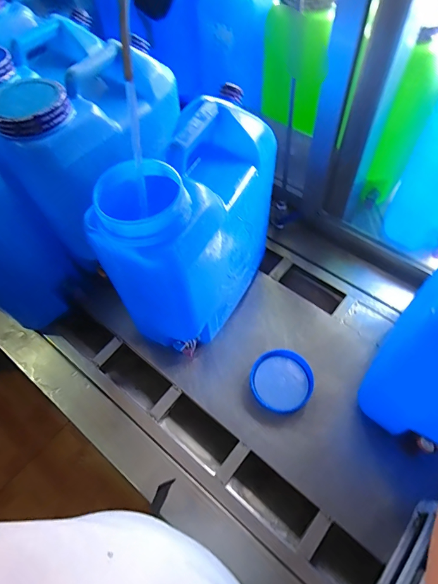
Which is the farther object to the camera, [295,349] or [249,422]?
[295,349]

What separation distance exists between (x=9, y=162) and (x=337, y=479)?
732mm

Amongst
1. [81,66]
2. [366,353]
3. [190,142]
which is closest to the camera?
[190,142]

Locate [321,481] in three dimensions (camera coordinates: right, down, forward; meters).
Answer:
(0.178, 0.328, 0.642)

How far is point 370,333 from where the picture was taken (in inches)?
30.31

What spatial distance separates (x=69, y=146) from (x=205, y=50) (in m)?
0.496

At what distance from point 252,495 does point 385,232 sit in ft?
2.181

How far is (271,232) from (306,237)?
0.283 feet

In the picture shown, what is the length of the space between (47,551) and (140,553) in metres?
0.086

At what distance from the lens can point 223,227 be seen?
21.45 inches

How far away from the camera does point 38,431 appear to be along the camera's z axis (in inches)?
50.80

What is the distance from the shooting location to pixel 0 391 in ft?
4.272

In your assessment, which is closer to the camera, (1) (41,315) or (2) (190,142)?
(2) (190,142)

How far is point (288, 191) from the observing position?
852mm

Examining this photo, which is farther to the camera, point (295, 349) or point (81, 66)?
point (295, 349)

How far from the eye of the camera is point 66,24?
725 millimetres

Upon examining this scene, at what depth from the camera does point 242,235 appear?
626 mm

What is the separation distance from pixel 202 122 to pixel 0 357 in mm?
1136

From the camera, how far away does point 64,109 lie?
0.569 meters

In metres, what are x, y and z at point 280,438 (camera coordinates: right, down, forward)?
(0.113, 0.270, 0.687)

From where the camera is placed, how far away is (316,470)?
652 millimetres

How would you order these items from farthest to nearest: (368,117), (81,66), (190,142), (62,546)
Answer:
(368,117) → (81,66) → (190,142) → (62,546)

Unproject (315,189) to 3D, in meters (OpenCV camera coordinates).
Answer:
(0.220, -0.234, 0.845)
